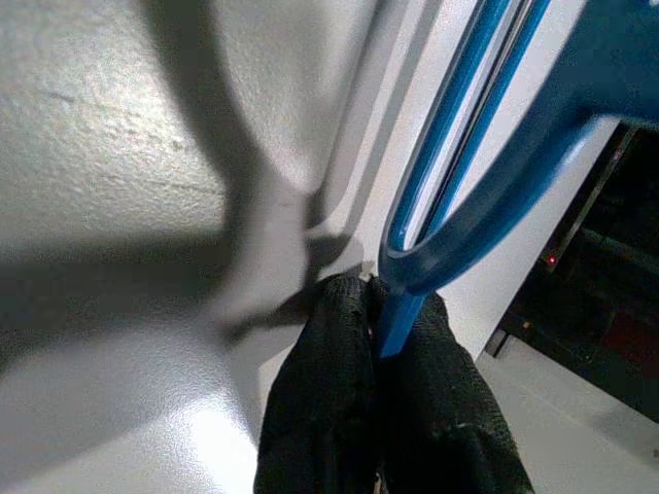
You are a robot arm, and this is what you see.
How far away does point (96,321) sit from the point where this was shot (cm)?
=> It's roughly 6.5 cm from the lens.
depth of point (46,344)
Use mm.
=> Maybe 62 mm.
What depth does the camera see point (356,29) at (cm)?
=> Close to 7.9 cm.
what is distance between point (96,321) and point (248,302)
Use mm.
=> Just about 29 mm.
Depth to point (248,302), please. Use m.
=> I'd estimate 0.086 m.
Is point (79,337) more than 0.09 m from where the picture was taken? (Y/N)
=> N
